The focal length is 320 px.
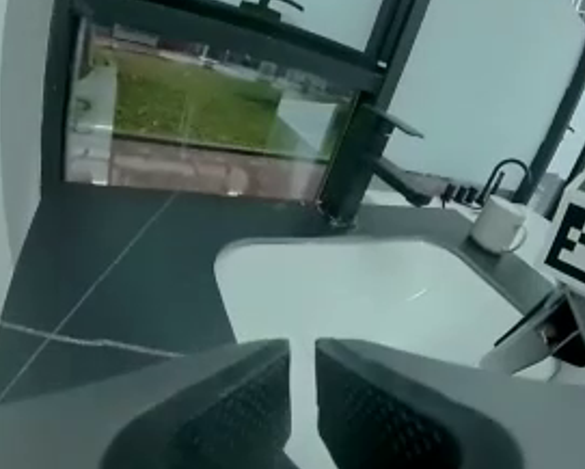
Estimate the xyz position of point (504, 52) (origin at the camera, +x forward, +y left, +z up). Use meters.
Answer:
(1.562, -1.305, 1.070)

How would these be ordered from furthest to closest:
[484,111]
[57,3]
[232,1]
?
[484,111] > [232,1] > [57,3]

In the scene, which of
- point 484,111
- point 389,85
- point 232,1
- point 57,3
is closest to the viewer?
point 57,3

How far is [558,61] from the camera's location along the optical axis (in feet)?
6.140

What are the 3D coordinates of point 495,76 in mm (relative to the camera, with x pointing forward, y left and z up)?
(1648, -1267, 942)

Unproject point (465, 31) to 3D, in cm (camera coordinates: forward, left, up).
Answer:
(135.1, -90.7, 103.3)

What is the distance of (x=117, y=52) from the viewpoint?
2.776 feet

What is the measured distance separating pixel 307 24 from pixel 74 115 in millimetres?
869

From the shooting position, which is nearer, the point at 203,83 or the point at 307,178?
the point at 203,83

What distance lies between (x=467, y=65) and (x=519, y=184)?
1640 mm

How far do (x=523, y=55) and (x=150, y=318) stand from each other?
97.38 inches

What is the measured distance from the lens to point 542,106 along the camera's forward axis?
209.6cm

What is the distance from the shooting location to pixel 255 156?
129.1 cm

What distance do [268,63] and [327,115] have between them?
35.9cm

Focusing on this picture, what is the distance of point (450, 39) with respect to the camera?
134.6 cm

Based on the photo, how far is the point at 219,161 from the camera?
4.066ft

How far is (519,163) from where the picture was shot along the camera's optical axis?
1.924m

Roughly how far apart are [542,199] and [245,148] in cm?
328.3

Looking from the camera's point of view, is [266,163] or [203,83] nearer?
[203,83]

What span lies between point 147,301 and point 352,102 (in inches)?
47.37

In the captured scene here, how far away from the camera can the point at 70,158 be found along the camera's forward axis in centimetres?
97.6

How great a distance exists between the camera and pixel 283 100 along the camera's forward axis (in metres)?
1.183

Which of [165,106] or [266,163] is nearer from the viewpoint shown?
[165,106]
